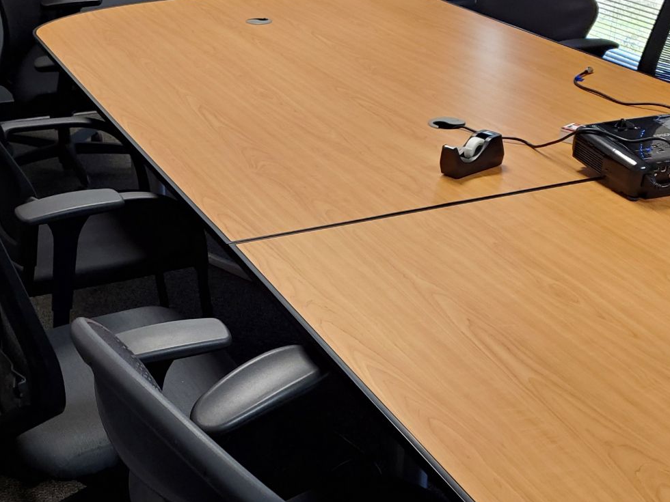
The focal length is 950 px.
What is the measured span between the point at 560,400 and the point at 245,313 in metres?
1.69

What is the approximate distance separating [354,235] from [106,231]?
80 cm

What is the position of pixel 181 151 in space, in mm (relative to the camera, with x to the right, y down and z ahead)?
(-330, -213, 2025)

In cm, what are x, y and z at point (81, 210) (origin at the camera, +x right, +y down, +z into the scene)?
(-50, -8, 185)

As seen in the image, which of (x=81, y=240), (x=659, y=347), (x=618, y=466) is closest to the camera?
(x=618, y=466)

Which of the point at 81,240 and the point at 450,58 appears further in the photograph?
the point at 450,58

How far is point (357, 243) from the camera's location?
1638 mm

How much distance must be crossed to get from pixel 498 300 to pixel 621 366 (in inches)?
8.9

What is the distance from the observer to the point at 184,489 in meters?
0.86

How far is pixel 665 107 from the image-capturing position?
2.31 m

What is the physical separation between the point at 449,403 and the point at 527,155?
3.08 ft

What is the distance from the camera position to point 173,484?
34.4 inches

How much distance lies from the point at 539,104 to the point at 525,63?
357 mm

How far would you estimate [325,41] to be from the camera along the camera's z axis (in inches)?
112

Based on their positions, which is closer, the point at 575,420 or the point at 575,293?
the point at 575,420

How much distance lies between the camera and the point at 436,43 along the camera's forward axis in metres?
2.85

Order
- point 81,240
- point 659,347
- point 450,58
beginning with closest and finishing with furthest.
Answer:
point 659,347 → point 81,240 → point 450,58

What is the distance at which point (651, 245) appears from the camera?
65.4 inches

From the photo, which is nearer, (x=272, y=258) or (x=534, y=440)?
(x=534, y=440)

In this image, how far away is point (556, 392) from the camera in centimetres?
125

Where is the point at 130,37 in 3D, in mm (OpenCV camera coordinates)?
(-623, -652, 2875)

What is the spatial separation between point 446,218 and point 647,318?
43 centimetres

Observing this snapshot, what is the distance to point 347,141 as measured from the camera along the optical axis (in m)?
2.08
